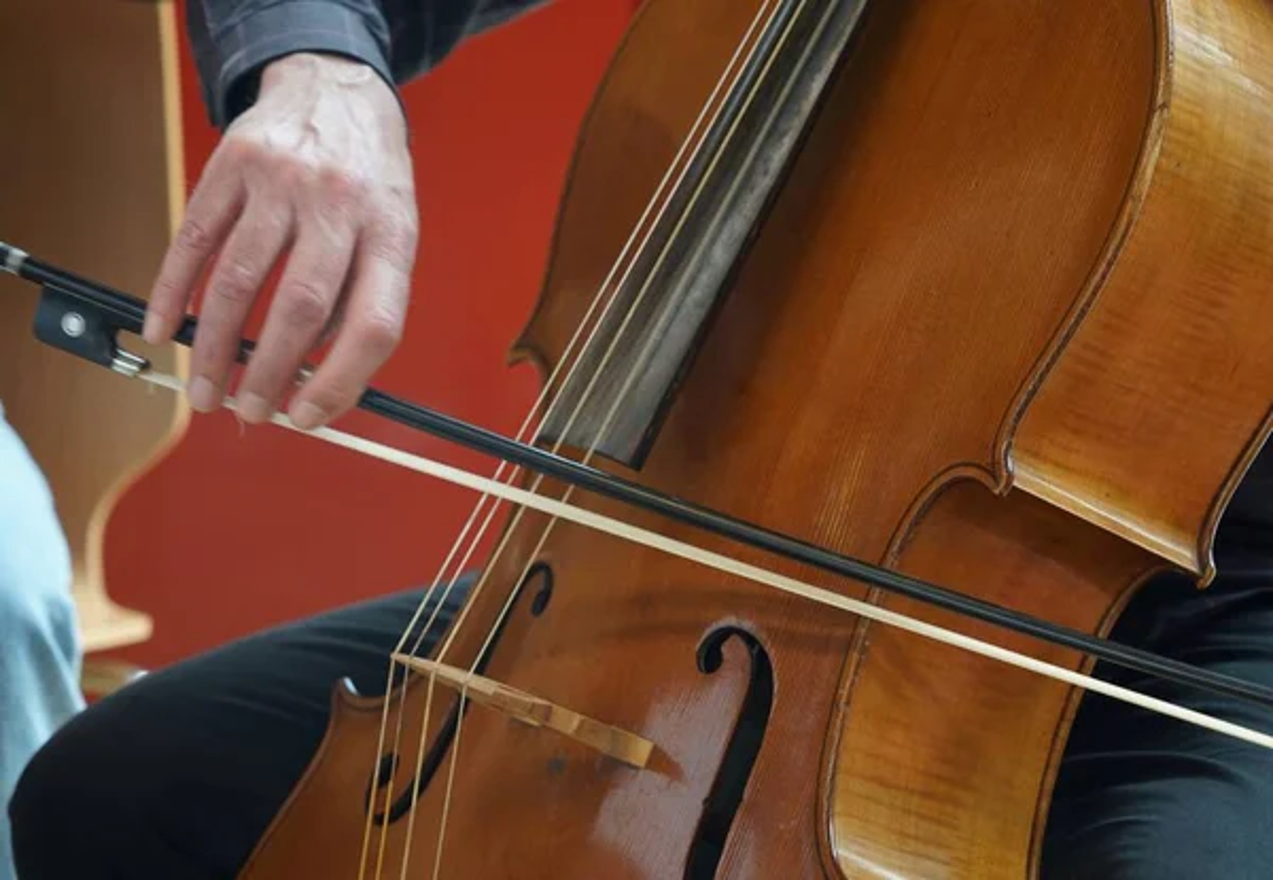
The length of the cello bridge is about 3.9 in.
From the look of it, the cello bridge is 28.8 in from the camera.
